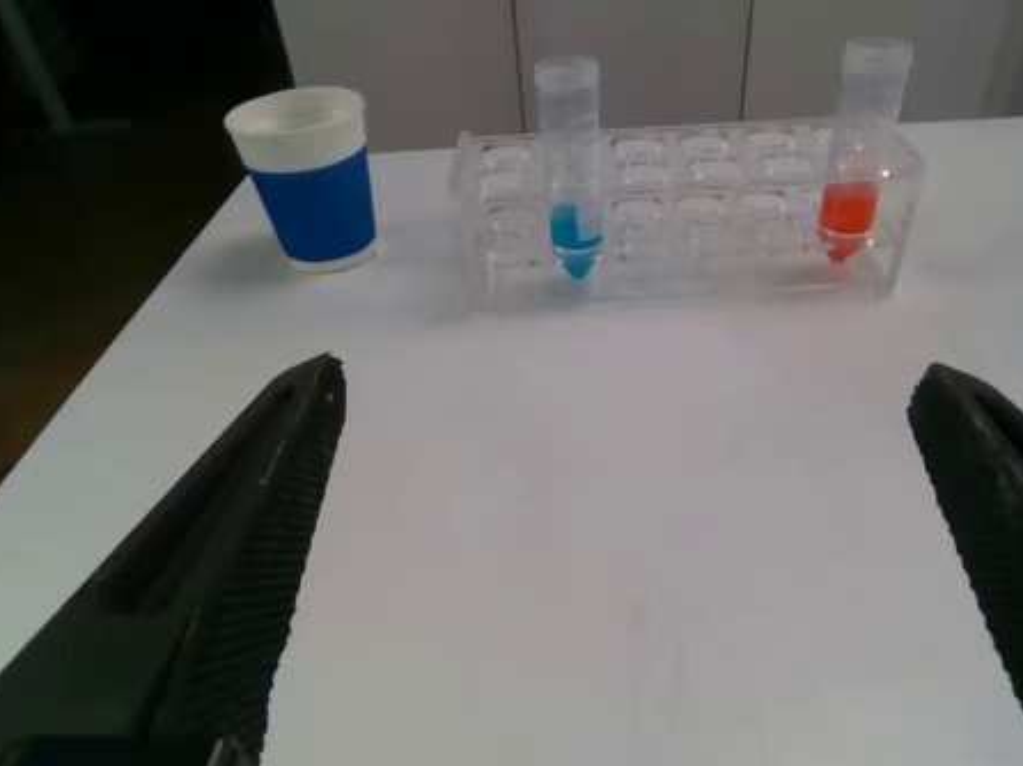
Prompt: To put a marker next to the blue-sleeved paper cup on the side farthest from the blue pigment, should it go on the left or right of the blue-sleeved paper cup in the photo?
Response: left

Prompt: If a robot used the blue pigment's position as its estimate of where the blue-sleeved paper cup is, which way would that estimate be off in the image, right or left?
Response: right

